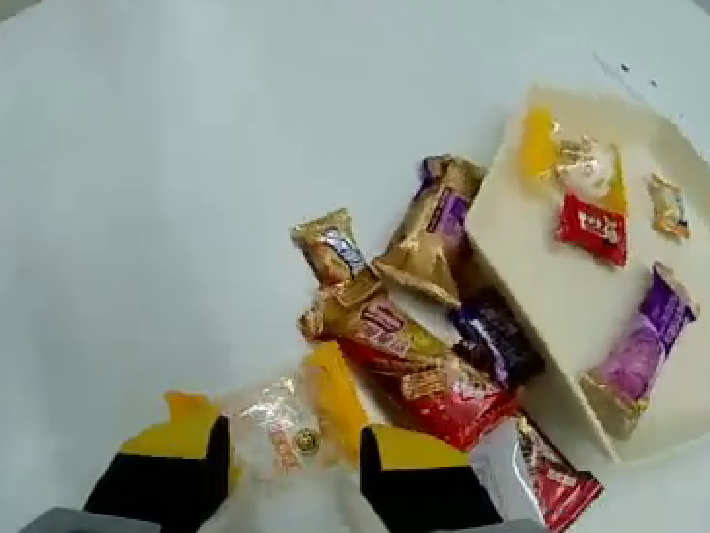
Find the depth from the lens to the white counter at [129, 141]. 21.5 cm
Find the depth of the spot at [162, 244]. 18.4 cm
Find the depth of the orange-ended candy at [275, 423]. 14.7 cm
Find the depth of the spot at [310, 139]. 21.9 cm
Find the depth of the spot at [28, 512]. 11.7 cm
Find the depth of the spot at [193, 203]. 19.6 cm
